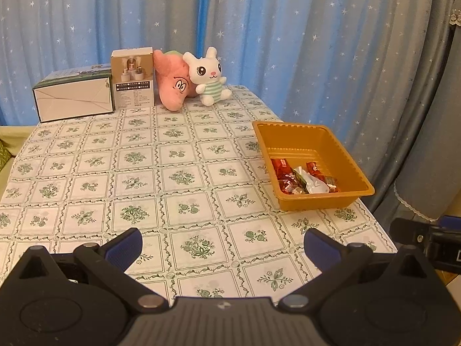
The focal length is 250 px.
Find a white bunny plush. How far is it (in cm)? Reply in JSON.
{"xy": [208, 77], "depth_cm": 74.4}
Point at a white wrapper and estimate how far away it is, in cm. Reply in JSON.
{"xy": [314, 184], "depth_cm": 47.3}
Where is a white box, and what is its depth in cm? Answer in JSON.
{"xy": [73, 103], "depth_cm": 65.6}
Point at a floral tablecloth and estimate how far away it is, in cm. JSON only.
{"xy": [137, 173], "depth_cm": 51.5}
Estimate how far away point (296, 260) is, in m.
0.374
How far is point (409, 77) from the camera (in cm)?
88.7
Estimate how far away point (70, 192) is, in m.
0.445
